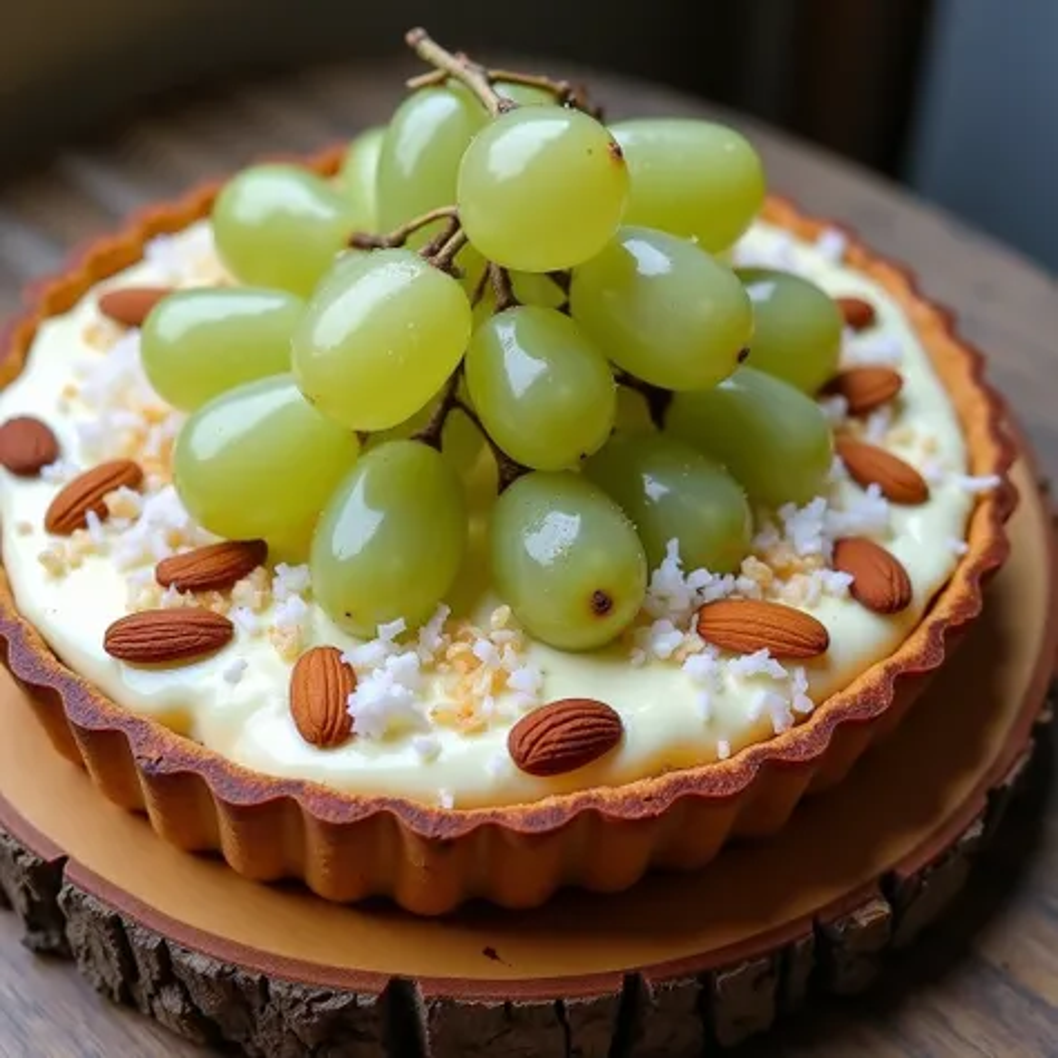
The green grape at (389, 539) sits 42 centimeters from the camera.
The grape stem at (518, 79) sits 43 centimeters from the camera.
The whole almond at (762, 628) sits 43 centimeters from the camera.
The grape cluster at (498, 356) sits 41 centimeters from the camera.
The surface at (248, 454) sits 43 centimeters from the camera.
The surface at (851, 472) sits 46 centimeters from the camera.
